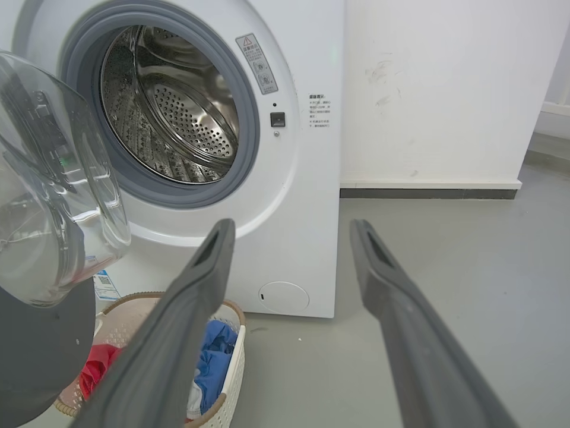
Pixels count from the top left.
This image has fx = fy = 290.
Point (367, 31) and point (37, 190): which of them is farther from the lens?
It would be point (367, 31).
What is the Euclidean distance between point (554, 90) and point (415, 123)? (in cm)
Straight line: 81.5 cm.
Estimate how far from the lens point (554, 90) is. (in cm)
Roughly 122.1 cm.
